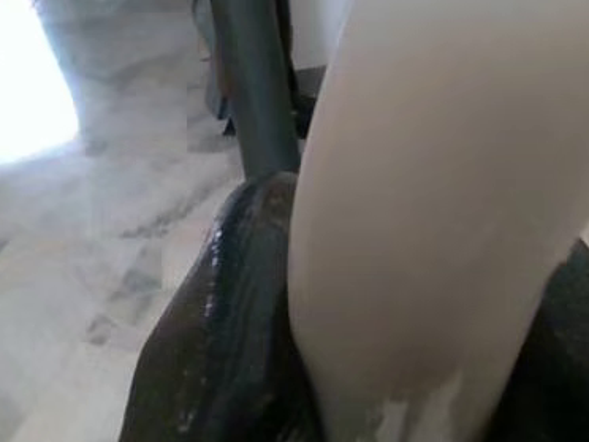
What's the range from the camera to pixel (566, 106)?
About 70 mm.
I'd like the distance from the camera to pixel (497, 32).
Roughly 68 mm from the viewpoint.
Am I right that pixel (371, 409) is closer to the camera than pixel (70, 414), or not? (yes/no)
Yes
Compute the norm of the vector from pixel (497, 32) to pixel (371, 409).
41 mm or so.
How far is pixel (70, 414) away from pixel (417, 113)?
1083 mm
